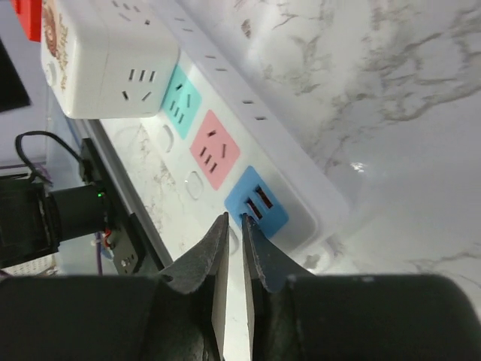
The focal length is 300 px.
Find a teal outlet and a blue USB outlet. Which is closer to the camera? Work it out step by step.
Teal outlet: at (183, 99), depth ≈ 17.8 cm
Blue USB outlet: at (251, 197), depth ≈ 14.9 cm
Compare the depths: 14.9 < 17.8
Closer: blue USB outlet
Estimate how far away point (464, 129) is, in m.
0.106
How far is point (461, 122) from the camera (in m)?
0.106
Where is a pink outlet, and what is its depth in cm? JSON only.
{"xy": [214, 150], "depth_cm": 16.5}
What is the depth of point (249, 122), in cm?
14.8
